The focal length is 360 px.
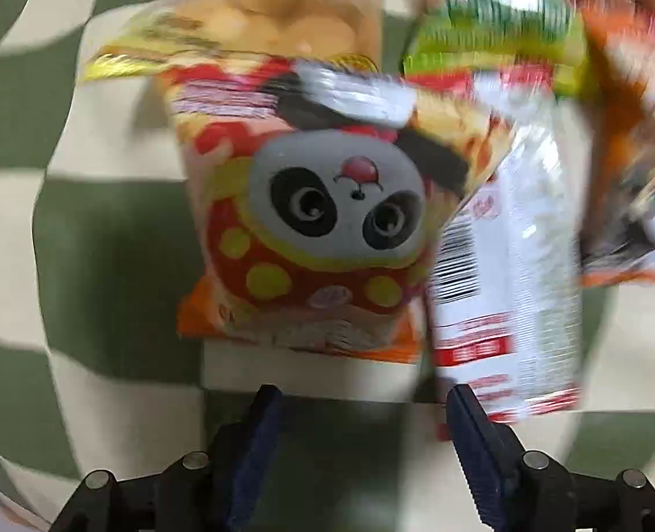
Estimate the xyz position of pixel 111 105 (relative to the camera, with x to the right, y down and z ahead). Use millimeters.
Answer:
(-102, -76, 130)

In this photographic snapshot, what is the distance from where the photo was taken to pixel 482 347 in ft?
0.377

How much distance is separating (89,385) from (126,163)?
0.326 feet

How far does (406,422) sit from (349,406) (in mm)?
24

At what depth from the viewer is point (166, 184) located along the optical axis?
13.0 cm

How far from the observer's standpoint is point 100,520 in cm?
4.6

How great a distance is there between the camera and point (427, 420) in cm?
12.7

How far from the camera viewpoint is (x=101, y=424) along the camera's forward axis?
5.11 inches

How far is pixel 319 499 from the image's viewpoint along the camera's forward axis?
0.421 feet

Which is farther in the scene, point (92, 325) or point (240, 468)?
point (92, 325)

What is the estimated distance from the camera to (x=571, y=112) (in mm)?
119

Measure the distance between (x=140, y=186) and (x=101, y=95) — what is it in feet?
0.194

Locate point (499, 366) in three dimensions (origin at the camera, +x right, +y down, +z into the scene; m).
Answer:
(0.063, 0.036, 0.115)

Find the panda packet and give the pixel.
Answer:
(313,230)

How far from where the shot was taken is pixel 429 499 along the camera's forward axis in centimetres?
12.7

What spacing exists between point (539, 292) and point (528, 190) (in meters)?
0.038

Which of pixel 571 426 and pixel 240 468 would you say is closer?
pixel 240 468

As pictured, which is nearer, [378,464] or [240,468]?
[240,468]
